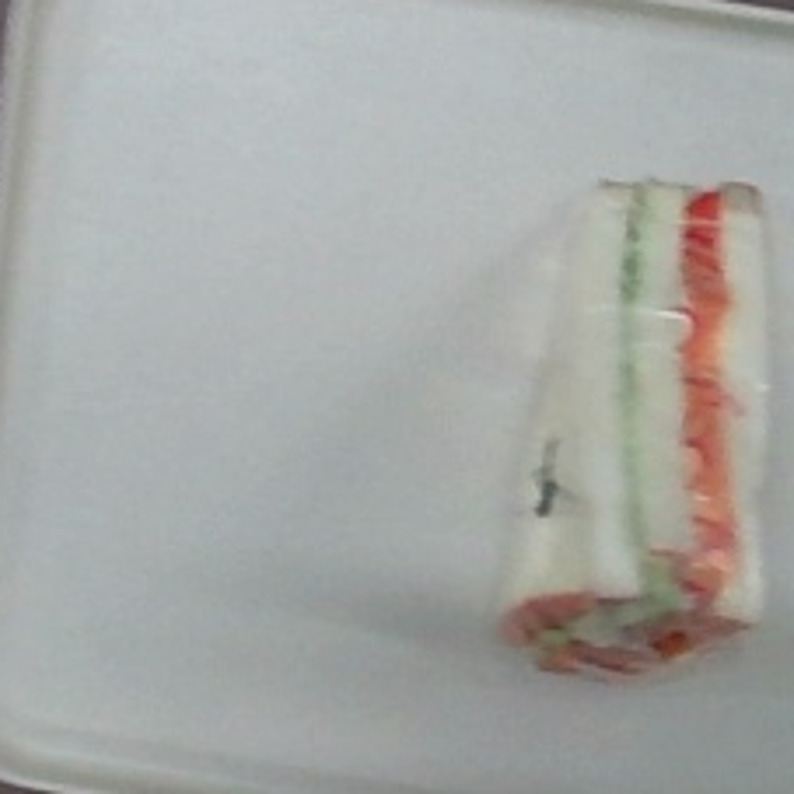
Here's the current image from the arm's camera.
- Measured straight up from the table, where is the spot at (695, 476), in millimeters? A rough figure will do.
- The spot at (695, 476) is 80 mm above the table.
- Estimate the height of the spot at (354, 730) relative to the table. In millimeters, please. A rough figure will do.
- Relative to the table, the height of the spot at (354, 730) is 0 mm.
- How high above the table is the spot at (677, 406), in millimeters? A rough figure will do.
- The spot at (677, 406) is 65 mm above the table.
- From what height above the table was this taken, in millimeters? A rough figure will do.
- The lens's height over the table is 414 mm.
